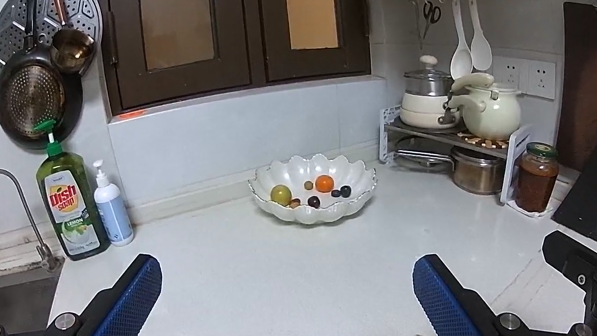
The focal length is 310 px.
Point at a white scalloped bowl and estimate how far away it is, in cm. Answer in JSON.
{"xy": [300, 170], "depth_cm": 78.4}
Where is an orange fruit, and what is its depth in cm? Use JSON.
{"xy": [325, 182], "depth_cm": 72.1}
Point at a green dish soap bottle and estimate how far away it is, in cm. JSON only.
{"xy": [67, 195], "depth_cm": 48.6}
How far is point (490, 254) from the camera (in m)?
0.44
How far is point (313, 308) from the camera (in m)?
0.40
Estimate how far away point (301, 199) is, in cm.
70.3
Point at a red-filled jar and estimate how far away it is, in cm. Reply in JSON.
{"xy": [538, 168], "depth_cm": 49.2}
